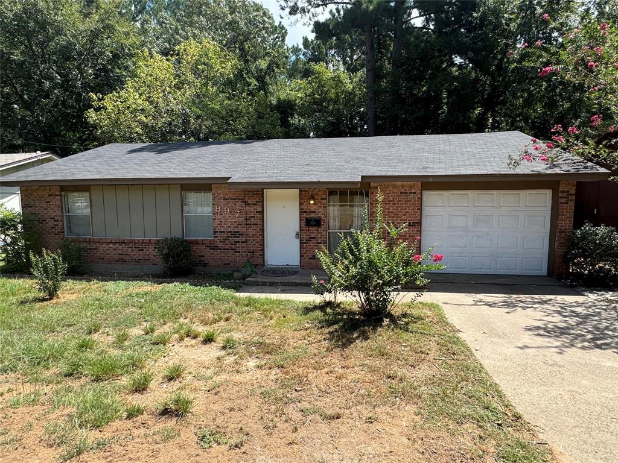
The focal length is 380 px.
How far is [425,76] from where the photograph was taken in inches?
774

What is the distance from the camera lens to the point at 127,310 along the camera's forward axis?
6.50m

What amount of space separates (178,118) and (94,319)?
1592 cm

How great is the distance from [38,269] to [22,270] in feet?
13.3

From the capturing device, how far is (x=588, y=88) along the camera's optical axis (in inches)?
457

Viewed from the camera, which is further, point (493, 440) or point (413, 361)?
point (413, 361)

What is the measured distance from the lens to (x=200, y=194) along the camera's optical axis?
1003 centimetres

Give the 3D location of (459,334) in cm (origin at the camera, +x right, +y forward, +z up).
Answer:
(214, 542, -146)

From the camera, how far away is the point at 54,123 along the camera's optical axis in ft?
76.1

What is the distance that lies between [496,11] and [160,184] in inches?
736

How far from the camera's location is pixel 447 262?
9.44m

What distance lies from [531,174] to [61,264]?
32.8 feet

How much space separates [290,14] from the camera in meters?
21.5

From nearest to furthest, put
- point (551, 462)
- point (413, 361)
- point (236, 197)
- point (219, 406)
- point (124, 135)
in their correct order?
point (551, 462), point (219, 406), point (413, 361), point (236, 197), point (124, 135)

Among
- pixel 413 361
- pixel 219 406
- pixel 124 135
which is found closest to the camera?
pixel 219 406

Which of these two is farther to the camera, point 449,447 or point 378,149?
point 378,149

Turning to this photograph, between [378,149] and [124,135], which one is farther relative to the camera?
[124,135]

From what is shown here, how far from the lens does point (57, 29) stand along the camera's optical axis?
22.5m

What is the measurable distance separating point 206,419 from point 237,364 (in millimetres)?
1103

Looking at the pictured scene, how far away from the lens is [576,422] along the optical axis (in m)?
3.29

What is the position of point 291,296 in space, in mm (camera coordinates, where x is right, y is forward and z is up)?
(-357, 7652, -1302)

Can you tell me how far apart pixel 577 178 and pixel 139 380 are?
8.91 m

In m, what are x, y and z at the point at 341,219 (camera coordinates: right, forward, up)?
(0.83, 9.59, 0.30)
